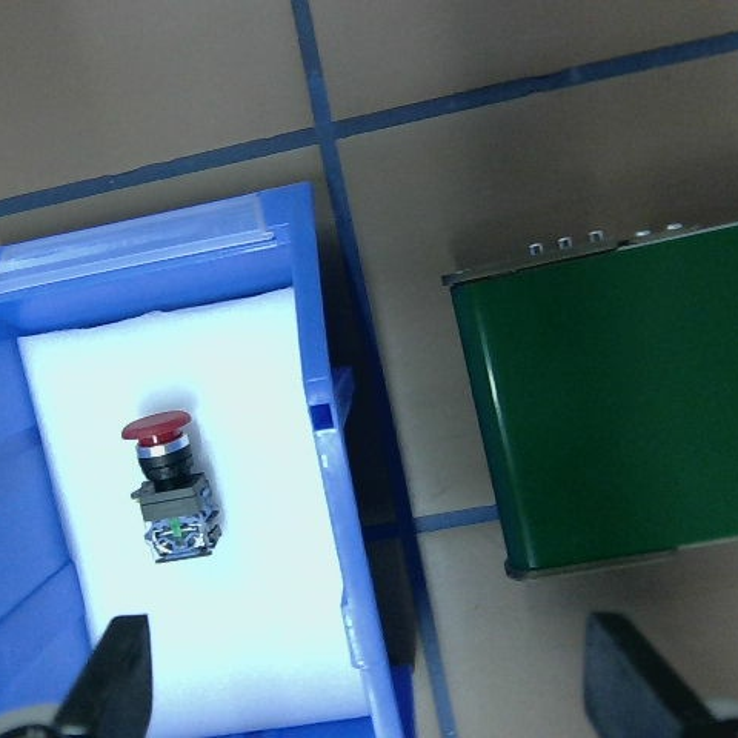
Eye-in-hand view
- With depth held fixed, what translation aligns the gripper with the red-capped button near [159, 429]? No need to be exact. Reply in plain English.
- Slide 10 centimeters to the left and 0 centimeters up.
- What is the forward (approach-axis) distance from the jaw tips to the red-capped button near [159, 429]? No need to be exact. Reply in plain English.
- 22 centimeters or so.
